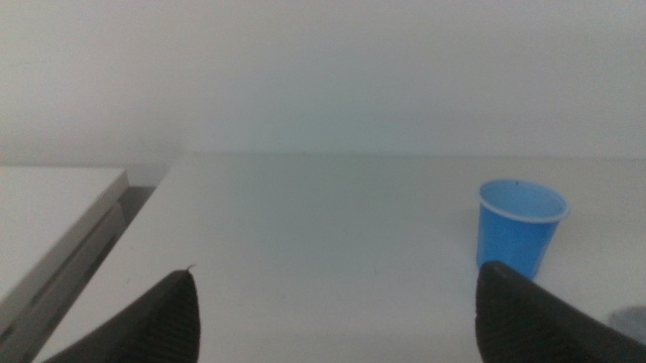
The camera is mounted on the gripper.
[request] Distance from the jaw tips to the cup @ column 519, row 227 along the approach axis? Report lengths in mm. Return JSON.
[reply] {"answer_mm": 222}
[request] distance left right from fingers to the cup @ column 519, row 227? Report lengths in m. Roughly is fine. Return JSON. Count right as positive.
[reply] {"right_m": 0.15}
